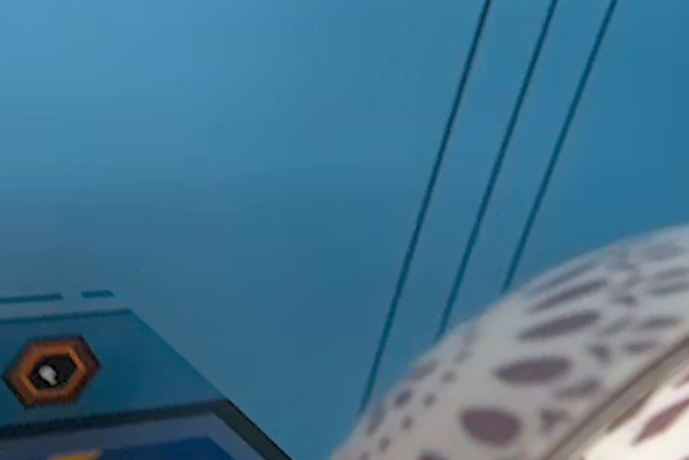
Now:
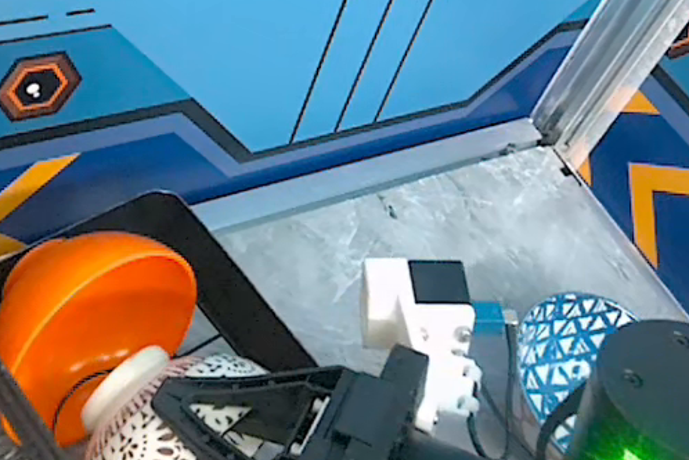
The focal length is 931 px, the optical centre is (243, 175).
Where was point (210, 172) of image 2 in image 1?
out of view
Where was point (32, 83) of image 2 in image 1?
[46, 367]
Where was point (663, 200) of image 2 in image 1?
out of view
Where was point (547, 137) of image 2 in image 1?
out of view
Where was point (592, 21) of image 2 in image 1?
out of view
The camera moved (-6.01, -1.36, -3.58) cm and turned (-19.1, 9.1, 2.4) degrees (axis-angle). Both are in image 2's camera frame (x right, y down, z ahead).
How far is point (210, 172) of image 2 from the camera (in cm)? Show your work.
In image 1: out of view, so can't triangulate
Depth ≈ 61.7 cm
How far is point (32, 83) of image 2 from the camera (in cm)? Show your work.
In image 1: (46, 367)
Lens distortion: small, but non-square pixels can throw off triangulation
Depth ≈ 47.9 cm
